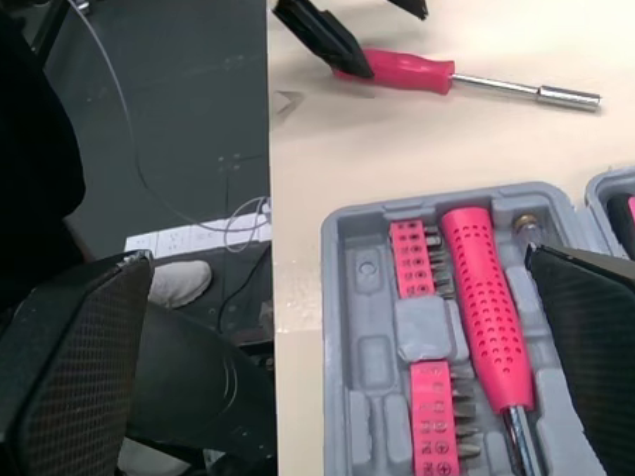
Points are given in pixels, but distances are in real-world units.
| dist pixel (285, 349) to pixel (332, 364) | 1.7 inches |
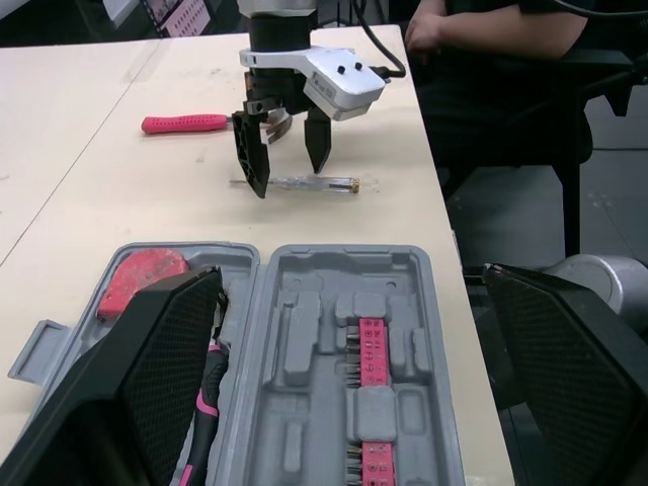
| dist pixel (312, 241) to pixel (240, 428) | 6.0 inches |
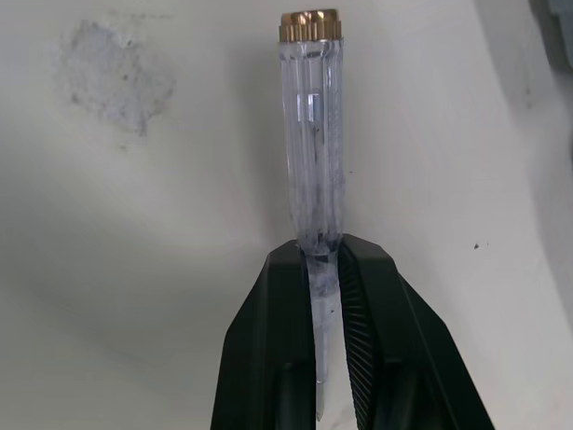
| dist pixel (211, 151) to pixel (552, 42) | 4.2 inches |
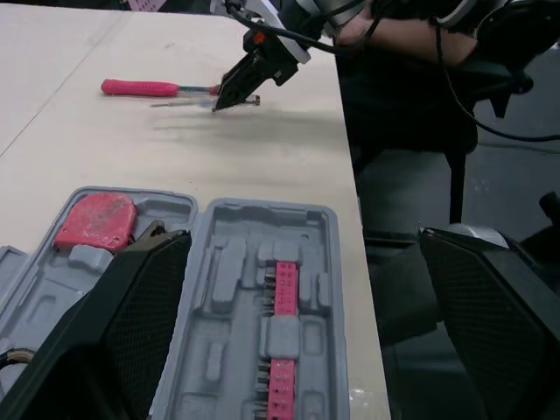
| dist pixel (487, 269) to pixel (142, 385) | 2.9 inches |
